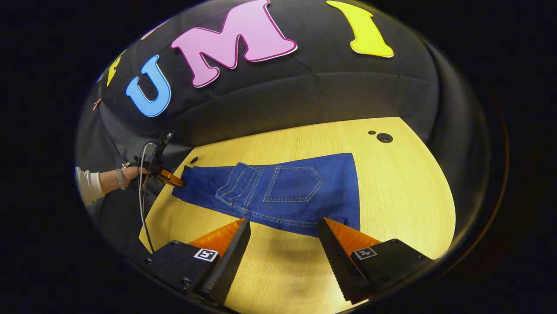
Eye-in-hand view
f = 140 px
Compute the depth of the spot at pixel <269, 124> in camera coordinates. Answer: 52.9 centimeters.
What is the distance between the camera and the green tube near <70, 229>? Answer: Not in this picture.
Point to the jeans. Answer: <279, 192>
